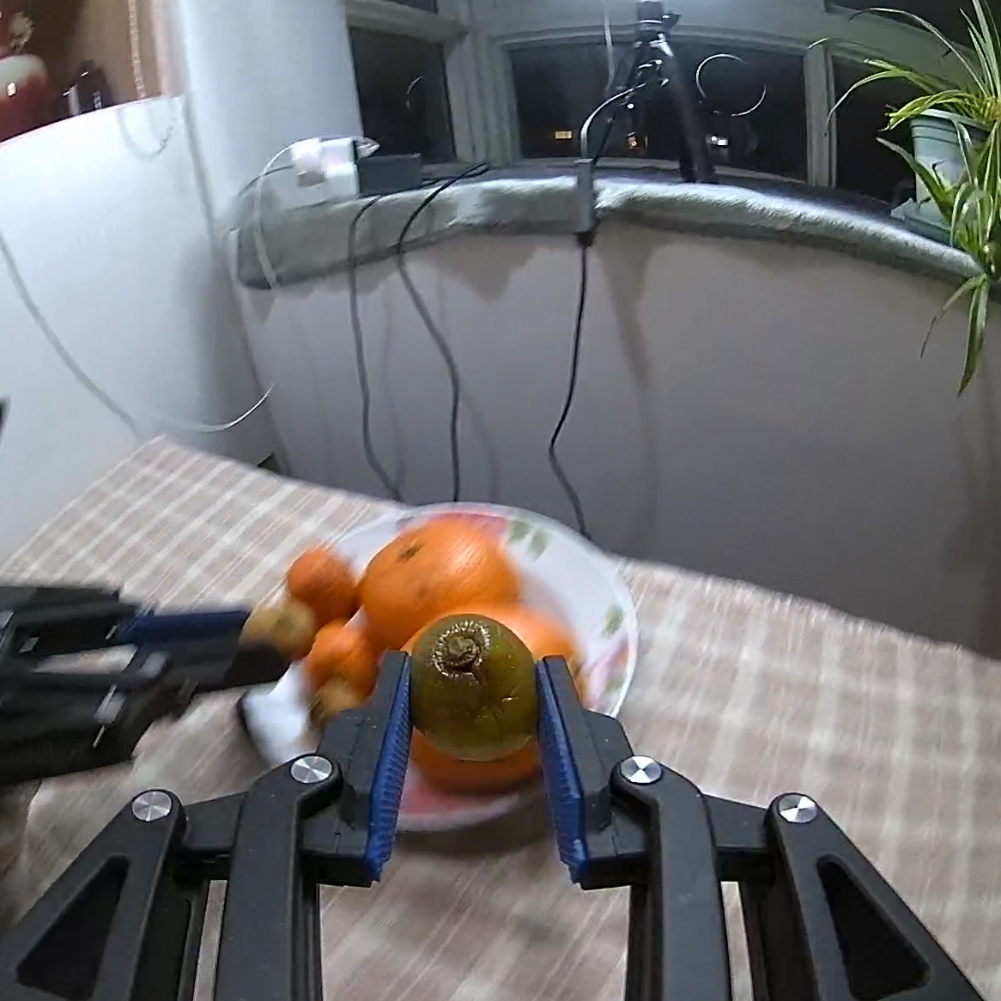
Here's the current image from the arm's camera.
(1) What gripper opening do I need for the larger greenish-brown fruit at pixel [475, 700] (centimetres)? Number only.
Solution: 2.7
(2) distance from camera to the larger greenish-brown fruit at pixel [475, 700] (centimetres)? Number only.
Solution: 10.5
